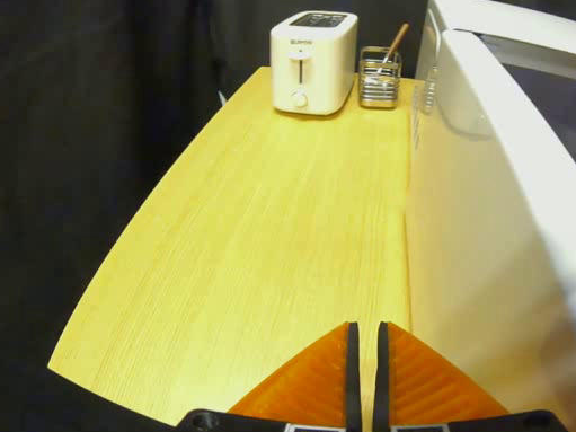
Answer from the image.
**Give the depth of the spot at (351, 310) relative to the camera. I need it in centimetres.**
Along the camera's viewing axis, the spot at (351, 310) is 32.0 cm out.

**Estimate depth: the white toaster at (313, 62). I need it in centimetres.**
The white toaster at (313, 62) sits 51.6 cm from the camera.

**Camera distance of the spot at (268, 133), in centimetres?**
The camera is separated from the spot at (268, 133) by 54.9 cm.

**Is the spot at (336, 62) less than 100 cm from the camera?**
yep

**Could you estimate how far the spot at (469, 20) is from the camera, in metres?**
Seen from the camera, the spot at (469, 20) lies at a depth of 0.266 m.

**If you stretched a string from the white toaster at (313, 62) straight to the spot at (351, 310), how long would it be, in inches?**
The vector from the white toaster at (313, 62) to the spot at (351, 310) has a length of 16.5 in.

